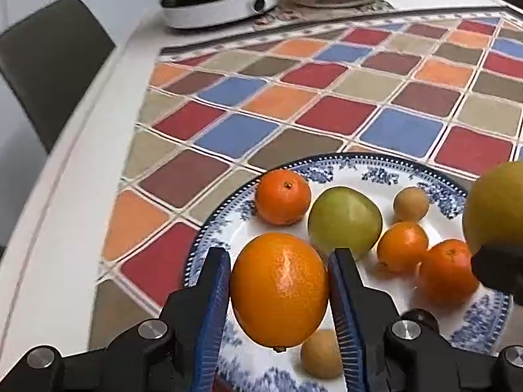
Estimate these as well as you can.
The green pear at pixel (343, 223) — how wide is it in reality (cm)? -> 4.5 centimeters wide.
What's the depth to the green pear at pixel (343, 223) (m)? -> 0.226 meters or so.
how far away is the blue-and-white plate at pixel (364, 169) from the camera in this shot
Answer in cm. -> 30.9 centimeters or so.
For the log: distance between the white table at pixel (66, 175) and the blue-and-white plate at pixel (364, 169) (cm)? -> Straight line: 31.8 centimeters.
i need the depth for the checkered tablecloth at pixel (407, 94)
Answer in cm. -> Somewhere near 41.5 centimeters.
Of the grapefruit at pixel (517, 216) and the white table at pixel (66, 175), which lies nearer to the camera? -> It's the grapefruit.
